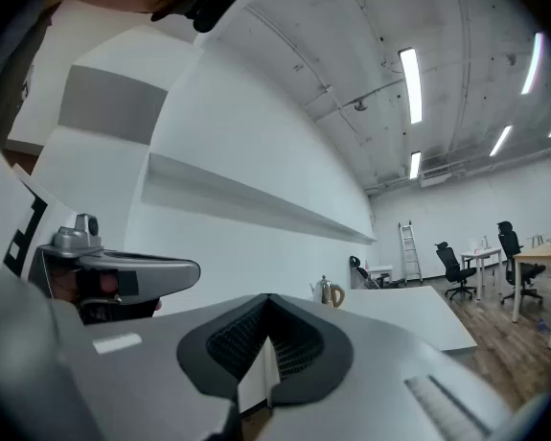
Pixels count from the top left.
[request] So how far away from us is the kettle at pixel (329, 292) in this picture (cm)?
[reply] about 79.9cm
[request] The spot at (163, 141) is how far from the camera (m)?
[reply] about 0.468m
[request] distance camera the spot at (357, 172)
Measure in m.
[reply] about 3.377m
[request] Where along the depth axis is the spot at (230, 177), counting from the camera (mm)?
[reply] about 669mm
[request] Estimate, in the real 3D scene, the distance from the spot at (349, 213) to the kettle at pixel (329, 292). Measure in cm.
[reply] about 157.6cm
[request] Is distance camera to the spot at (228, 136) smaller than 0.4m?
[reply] no
